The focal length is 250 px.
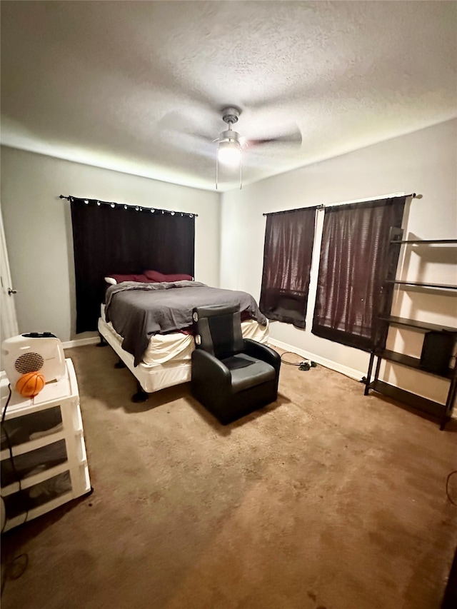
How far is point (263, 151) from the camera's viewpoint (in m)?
2.77

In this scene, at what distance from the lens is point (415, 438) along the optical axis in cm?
197

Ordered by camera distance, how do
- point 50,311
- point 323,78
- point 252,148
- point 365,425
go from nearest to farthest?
point 323,78
point 365,425
point 252,148
point 50,311

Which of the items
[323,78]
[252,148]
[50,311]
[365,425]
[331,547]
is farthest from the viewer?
[50,311]

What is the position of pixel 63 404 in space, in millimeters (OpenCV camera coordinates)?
(-848, 513, 1266)

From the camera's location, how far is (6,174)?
2.85 meters

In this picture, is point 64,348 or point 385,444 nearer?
point 385,444

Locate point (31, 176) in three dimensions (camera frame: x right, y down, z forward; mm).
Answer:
(-2388, -1551, 2994)

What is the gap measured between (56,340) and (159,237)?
2.88 metres

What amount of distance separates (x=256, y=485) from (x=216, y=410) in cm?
65

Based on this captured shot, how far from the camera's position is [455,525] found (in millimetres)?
1328

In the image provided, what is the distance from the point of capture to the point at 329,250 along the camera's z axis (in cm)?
298

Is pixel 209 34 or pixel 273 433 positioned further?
pixel 273 433

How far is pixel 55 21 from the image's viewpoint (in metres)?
1.25

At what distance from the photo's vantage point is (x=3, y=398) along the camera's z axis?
4.03 feet

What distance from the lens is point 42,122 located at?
88.3 inches

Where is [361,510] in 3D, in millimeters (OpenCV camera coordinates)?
(755, 1166, 1398)

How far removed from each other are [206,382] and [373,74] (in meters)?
2.49

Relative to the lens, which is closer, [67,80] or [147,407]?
[67,80]

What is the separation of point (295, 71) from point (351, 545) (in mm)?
2693

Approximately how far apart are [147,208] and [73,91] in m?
1.95

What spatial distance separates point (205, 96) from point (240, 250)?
2614 mm

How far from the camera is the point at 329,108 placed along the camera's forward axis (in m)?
1.95
